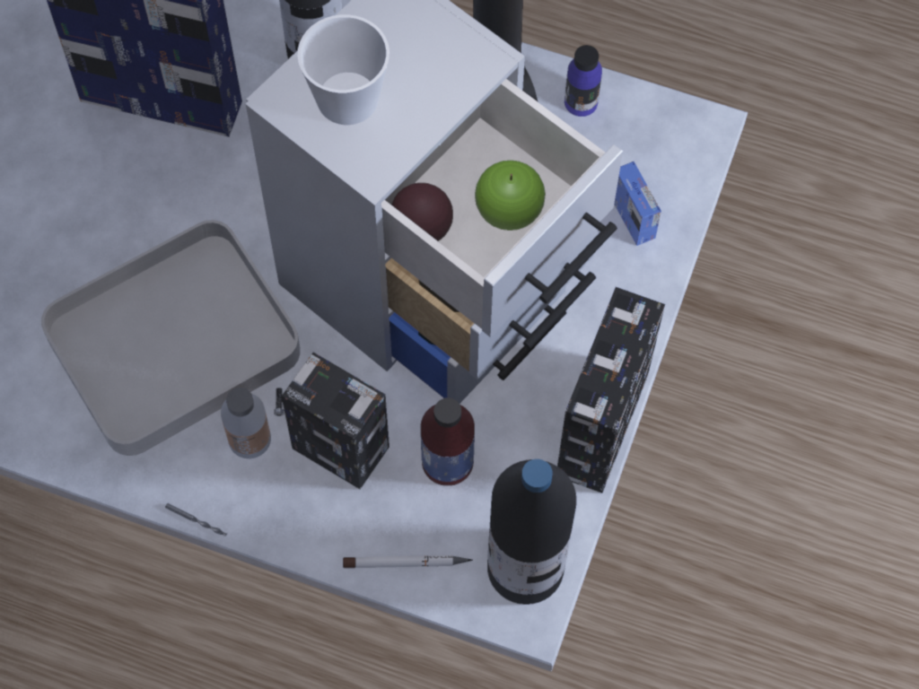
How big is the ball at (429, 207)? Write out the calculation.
True size ≈ 6.1 cm
Edges: (404, 187), (450, 224)
Apparent size = √((450 - 404)² + (224 - 187)²) = 59 px
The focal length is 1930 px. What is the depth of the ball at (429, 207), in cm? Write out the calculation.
Distance = focal length · true size / apparent size = 1930 · 6.1 / 59 = 199.5 cm
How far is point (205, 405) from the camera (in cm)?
223.9
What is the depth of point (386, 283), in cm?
208.6
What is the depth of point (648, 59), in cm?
318.9
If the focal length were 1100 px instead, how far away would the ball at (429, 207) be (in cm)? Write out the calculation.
Distance = focal length · true size / apparent size = 1100 · 6.1 / 59 = 113.7 cm
